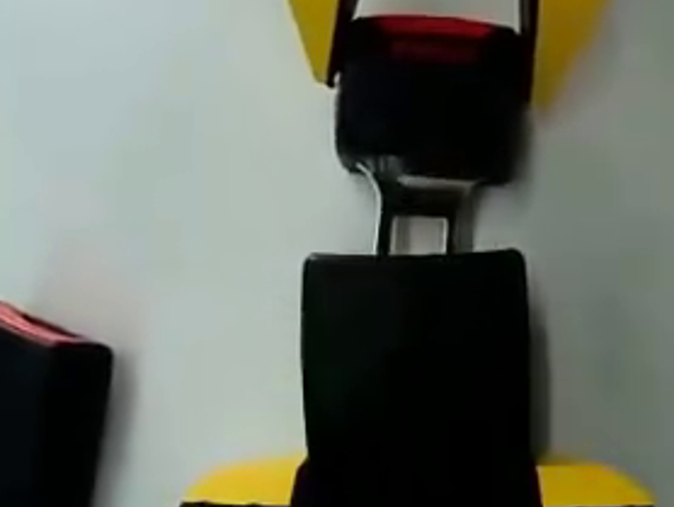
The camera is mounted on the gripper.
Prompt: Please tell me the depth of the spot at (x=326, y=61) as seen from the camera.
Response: 137 millimeters.

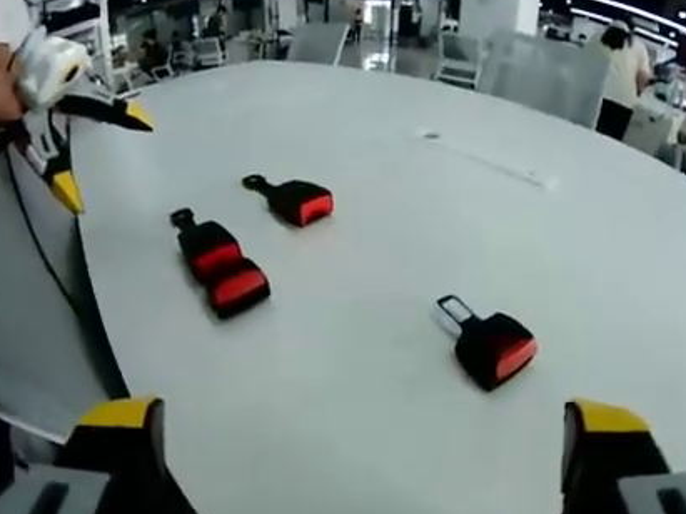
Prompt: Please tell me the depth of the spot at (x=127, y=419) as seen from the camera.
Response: 84 millimeters.

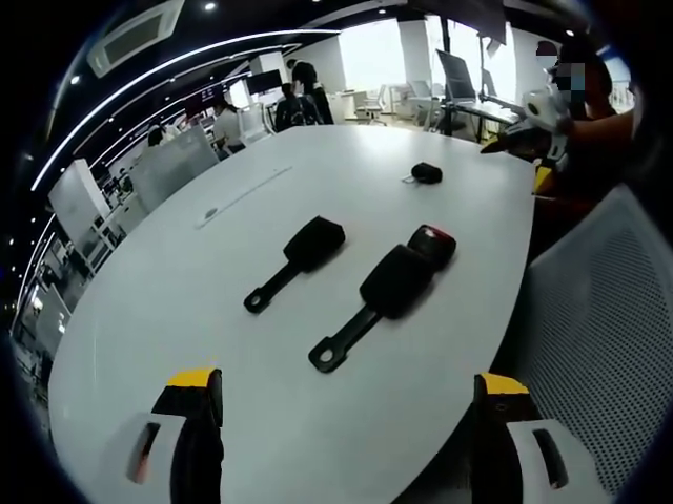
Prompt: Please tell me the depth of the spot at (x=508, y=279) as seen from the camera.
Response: 223 millimeters.

